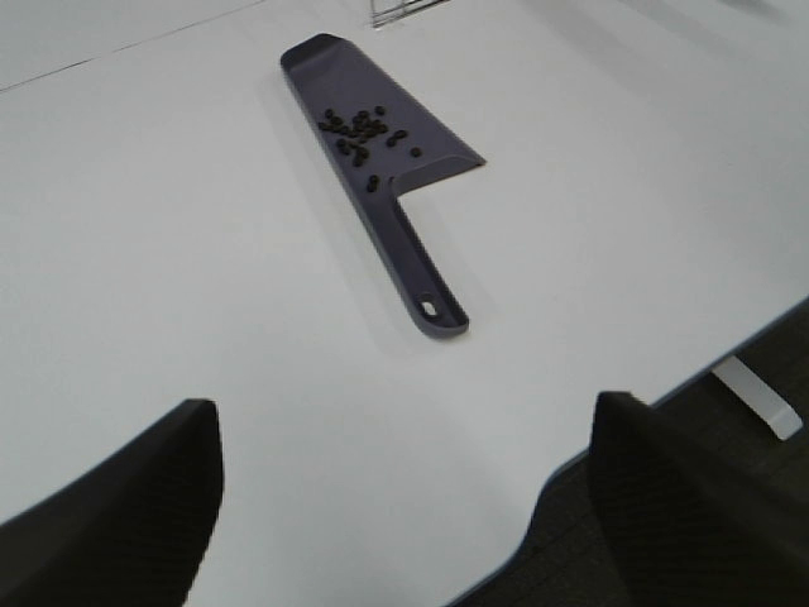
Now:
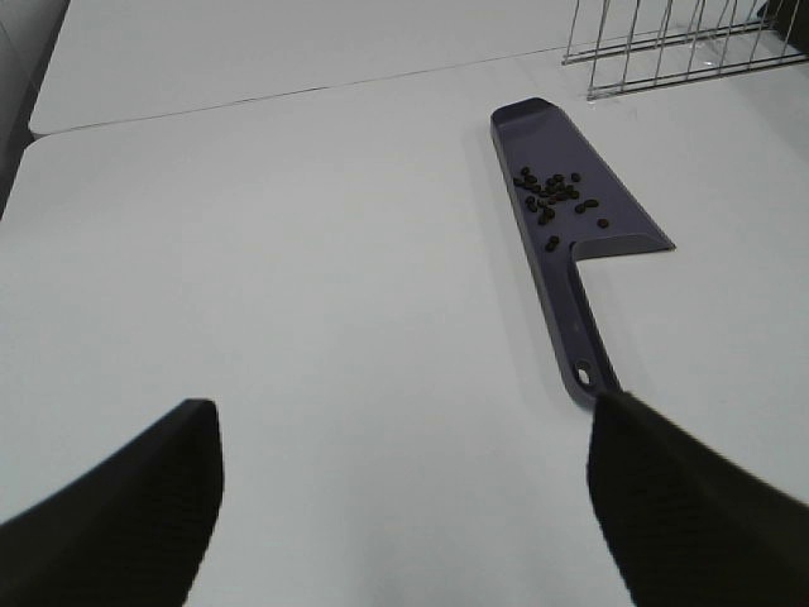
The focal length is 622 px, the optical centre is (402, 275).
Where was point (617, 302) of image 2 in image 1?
[444, 227]
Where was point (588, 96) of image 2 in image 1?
[373, 23]
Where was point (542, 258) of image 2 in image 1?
[366, 200]
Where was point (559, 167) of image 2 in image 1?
[361, 103]
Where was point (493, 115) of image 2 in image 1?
[282, 60]
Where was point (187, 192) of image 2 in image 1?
out of view
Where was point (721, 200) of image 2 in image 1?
[516, 106]
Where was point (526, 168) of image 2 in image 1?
[329, 110]
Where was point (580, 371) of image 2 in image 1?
[425, 303]
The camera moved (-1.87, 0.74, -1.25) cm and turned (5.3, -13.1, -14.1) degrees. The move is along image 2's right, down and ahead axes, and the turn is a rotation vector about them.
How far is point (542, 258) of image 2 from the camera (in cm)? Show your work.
Same point in image 1: (366, 200)
Lens distortion: small
Without the rotation = (366, 200) rotated by (-5.3, 13.1, 14.1) degrees = (520, 268)
Parallax in x = 520 - 542 = -22 px
Pixels from centre = 520 - 402 = 118 px
Depth = (focal length * move right - pixels from centre * move ahead) / parallax = (622 * (-1.87) - 118 * (-1.25)) / (-22) = (-1163.14 - (-147.5)) / (-22) = -1015.64 / (-22) = 46.2 cm
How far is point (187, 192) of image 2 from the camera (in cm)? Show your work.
Same point in image 1: out of view, so can't triangulate
Depth by eye ≈ 54.4 cm
